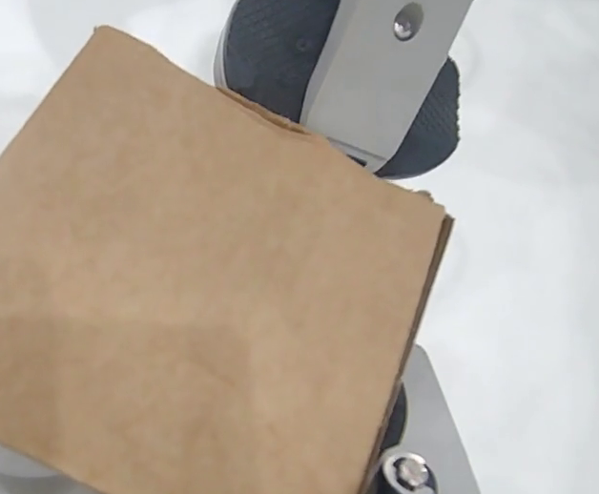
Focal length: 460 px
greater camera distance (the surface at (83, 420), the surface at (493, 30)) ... the surface at (493, 30)
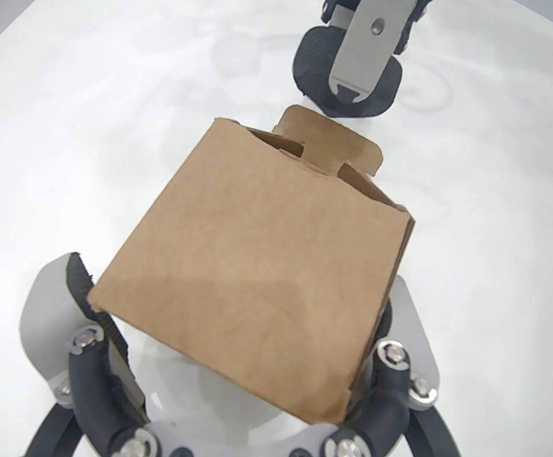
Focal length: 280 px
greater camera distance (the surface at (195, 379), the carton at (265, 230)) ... the surface at (195, 379)
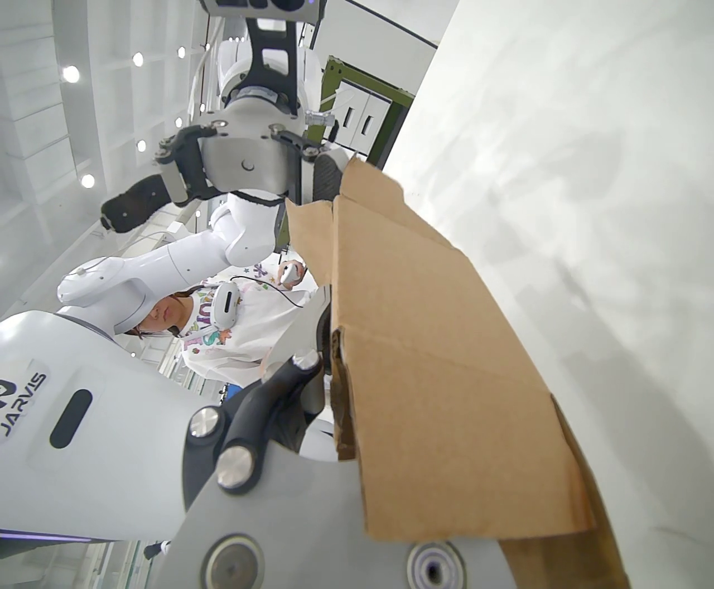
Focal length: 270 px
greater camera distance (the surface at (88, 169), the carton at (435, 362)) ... the surface at (88, 169)
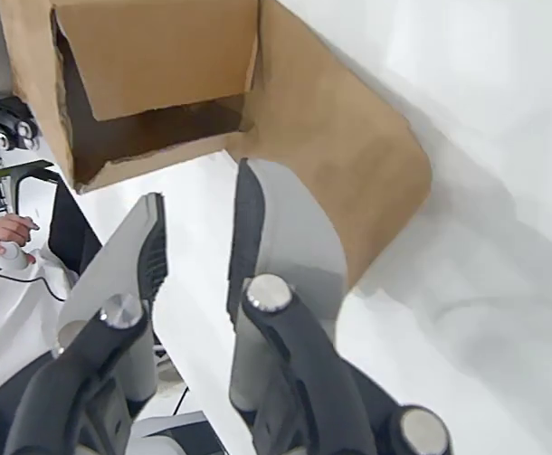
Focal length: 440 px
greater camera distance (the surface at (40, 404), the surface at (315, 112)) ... the surface at (315, 112)
